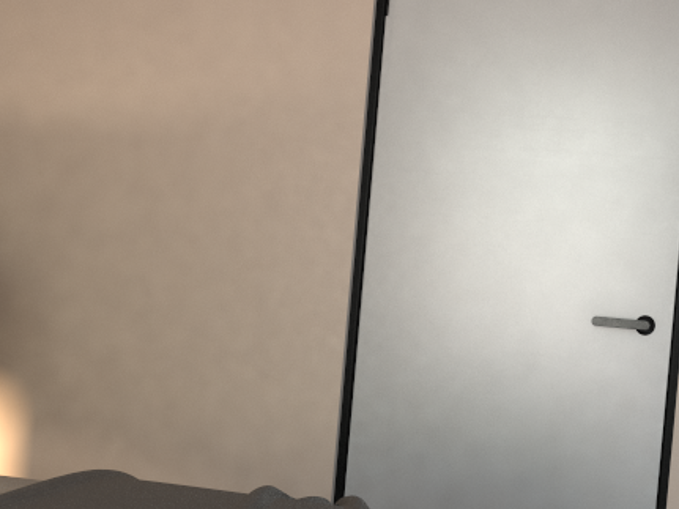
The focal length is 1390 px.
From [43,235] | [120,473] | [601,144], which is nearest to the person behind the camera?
[120,473]

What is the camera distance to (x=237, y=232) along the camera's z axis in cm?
426

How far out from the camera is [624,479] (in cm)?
404

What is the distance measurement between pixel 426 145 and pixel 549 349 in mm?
717

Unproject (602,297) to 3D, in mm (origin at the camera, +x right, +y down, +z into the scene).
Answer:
(784, 126, 4075)

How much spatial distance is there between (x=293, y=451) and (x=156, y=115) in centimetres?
111

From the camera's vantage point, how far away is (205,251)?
4282 mm

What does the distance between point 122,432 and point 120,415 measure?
5 cm

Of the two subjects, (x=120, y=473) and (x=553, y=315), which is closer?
(x=120, y=473)

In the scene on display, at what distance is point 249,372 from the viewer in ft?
13.9

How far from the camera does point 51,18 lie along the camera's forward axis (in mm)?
4414

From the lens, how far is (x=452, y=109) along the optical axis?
4193 mm

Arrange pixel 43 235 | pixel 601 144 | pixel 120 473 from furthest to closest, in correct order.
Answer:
1. pixel 43 235
2. pixel 601 144
3. pixel 120 473

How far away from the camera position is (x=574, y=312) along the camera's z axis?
4.09 metres

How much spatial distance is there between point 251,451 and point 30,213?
101 centimetres

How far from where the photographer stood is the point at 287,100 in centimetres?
425

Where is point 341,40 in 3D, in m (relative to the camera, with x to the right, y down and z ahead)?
(0.01, -0.64, 4.22)

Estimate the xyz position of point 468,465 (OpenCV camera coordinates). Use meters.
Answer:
(0.39, 0.64, 4.14)

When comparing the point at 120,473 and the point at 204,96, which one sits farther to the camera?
the point at 204,96

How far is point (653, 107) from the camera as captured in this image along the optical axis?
13.3ft

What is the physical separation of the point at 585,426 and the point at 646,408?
0.62 feet

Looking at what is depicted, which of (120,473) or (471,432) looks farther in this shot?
(471,432)

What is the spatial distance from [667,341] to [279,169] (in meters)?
1.27
